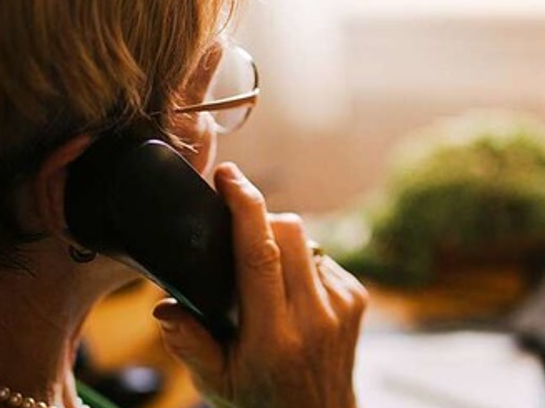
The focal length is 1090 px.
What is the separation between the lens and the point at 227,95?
0.91 metres

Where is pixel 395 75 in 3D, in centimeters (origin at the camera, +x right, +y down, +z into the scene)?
(30, -31, 262)

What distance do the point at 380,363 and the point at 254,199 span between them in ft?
1.62

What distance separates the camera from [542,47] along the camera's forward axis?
246 cm

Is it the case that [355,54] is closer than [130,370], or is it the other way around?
[130,370]

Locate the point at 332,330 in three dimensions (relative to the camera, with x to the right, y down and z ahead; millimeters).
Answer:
(47, 100, 850)

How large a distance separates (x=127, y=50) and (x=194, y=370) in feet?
1.05

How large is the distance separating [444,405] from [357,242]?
0.36 m

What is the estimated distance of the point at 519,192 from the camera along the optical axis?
1421 millimetres

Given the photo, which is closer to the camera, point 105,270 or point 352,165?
point 105,270

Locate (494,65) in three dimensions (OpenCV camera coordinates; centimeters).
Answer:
(51, -32, 251)

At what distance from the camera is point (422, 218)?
4.74ft

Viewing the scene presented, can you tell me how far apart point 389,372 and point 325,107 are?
1.40 metres

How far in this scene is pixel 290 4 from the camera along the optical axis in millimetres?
2473

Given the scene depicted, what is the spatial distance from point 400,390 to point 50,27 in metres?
0.73

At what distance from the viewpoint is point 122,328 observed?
136 centimetres

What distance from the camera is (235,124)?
35.8 inches

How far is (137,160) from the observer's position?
2.39 ft

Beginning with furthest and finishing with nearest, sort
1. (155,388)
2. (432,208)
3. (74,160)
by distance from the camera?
1. (432,208)
2. (155,388)
3. (74,160)

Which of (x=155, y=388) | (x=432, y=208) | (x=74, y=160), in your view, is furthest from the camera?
(x=432, y=208)

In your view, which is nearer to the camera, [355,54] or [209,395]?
[209,395]

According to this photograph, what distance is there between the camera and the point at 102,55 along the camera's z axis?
0.64 meters

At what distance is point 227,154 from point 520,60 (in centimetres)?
73
